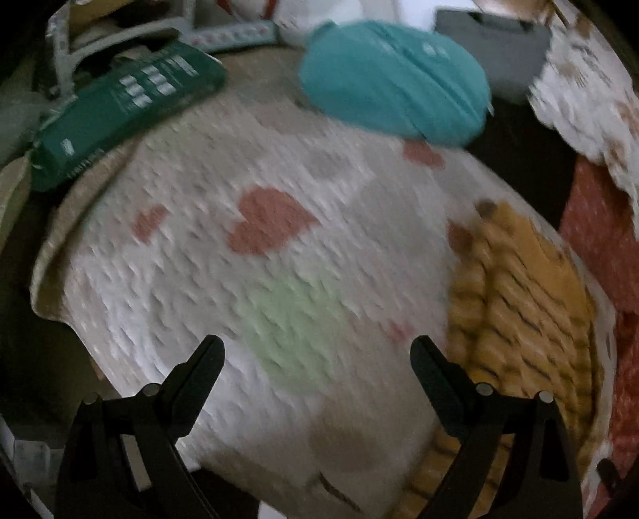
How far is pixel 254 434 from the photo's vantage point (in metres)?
0.15

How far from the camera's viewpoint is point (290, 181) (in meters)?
0.28

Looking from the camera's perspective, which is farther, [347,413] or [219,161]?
[219,161]

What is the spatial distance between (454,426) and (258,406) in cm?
14.3

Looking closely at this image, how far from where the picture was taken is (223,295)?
7.68 inches

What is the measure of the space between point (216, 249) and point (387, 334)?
6.81 inches

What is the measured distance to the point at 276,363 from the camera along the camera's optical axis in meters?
0.18

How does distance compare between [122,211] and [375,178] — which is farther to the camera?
[375,178]

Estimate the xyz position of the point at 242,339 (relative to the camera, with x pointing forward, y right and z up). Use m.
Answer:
(0.182, -0.059, -0.056)

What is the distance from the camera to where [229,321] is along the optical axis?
186mm

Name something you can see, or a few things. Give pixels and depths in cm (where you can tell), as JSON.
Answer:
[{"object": "sweater", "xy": [523, 311], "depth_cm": 22.1}, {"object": "dark green box", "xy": [120, 108]}, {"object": "floral cloth", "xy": [591, 88]}, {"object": "teal folded cloth", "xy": [394, 100], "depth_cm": 30.1}]

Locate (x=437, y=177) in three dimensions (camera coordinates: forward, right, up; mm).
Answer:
(351, 200, 152)

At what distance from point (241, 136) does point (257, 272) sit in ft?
0.70

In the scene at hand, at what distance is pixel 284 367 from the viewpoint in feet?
0.58

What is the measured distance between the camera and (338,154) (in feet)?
1.05

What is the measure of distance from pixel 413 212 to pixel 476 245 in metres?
0.09

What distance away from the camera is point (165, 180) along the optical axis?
0.23 m

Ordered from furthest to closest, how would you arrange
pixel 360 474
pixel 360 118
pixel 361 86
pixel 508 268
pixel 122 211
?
1. pixel 360 118
2. pixel 361 86
3. pixel 508 268
4. pixel 122 211
5. pixel 360 474
